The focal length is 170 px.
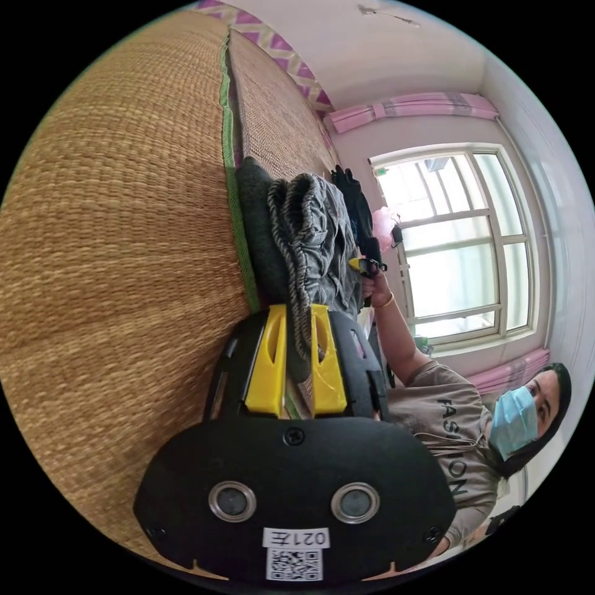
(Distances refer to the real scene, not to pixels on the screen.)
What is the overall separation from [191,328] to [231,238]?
0.115 meters

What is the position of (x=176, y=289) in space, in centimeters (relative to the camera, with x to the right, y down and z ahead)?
(-10.7, -1.1, 12.8)

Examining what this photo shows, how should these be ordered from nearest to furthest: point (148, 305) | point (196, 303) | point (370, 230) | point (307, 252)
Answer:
point (148, 305)
point (196, 303)
point (307, 252)
point (370, 230)

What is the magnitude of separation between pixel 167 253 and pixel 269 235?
4.79 inches

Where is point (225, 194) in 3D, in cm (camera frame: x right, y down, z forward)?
(-9.4, -13.7, 18.5)

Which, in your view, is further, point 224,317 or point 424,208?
point 424,208

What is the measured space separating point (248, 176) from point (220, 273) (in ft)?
0.466

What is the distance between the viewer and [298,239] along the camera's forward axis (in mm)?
198

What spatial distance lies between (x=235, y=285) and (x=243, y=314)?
0.035 metres

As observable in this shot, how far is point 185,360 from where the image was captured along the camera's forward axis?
12.6 cm

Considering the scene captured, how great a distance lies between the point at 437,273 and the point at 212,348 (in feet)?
8.847

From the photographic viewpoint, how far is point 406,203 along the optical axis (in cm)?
190.0

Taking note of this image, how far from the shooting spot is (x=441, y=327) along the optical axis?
6.770ft

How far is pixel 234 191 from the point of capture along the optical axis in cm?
19.6

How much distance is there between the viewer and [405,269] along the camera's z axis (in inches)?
79.79

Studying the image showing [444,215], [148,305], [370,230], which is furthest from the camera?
[444,215]

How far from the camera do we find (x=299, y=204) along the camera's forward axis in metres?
0.198

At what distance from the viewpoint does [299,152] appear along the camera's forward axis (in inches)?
18.81

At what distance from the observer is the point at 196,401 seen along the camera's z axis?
0.125m

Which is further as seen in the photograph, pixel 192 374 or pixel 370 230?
pixel 370 230

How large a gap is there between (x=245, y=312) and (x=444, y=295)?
9.026ft

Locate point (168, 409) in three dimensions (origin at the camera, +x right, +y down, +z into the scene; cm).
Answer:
(-10.5, 8.6, 9.9)
